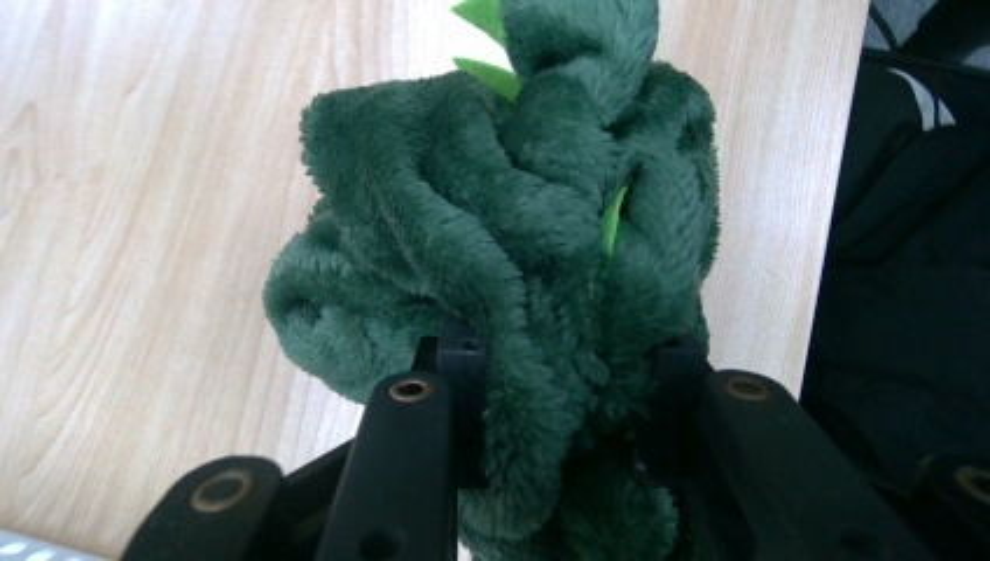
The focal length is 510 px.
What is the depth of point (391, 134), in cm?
8.1
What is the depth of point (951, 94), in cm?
34.4
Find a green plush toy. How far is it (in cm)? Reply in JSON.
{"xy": [517, 209], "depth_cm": 7.3}
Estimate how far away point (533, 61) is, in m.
0.08
